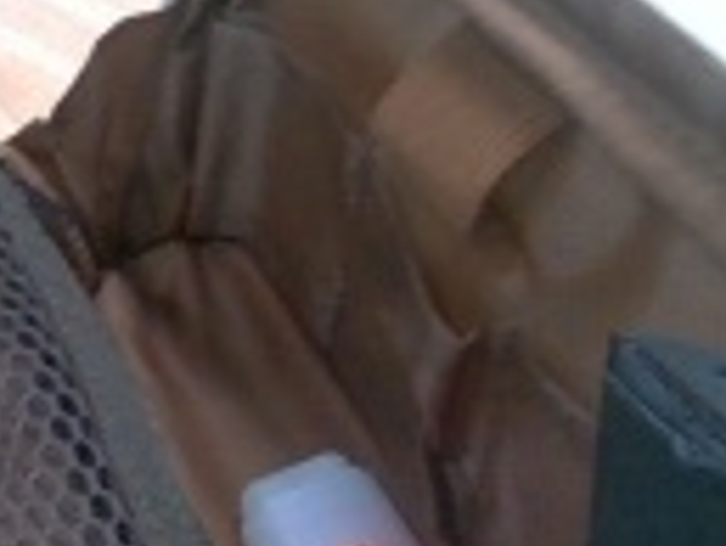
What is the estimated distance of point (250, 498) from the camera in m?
0.209

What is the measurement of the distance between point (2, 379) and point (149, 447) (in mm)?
26

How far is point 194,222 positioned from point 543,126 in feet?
0.300

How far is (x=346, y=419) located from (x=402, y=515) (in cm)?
2.3

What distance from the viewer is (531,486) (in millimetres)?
190

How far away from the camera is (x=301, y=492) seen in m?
0.207

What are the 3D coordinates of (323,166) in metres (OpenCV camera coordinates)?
(-0.008, -0.019, 0.220)

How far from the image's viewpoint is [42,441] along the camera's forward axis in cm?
16.9

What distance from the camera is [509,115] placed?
18.5 centimetres

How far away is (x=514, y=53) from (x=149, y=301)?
0.099 metres

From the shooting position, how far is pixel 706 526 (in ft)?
0.287

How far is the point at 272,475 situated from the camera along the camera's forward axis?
0.694ft

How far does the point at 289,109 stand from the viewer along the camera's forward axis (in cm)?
22.3

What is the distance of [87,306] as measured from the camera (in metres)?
0.185

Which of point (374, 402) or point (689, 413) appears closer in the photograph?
point (689, 413)

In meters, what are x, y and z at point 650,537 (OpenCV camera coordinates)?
(0.021, 0.020, 0.094)

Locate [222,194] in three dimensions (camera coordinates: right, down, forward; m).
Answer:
(-0.029, -0.016, 0.243)

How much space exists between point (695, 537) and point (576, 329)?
0.305ft

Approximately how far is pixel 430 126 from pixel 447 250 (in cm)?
1.9
